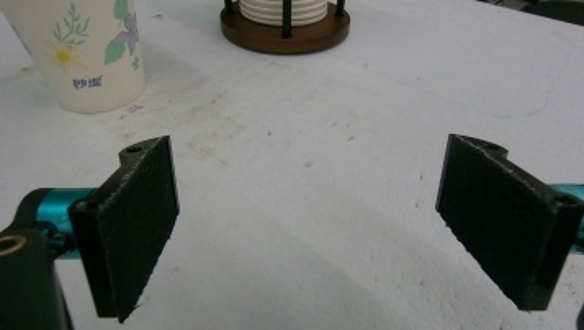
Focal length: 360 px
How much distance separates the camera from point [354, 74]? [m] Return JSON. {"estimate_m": 0.246}
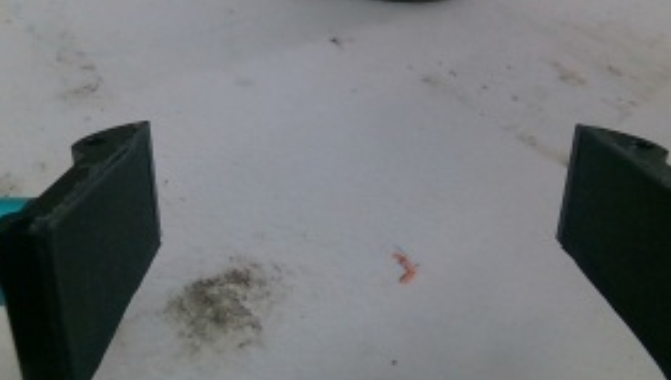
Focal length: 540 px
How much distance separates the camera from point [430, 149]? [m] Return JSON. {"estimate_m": 0.209}
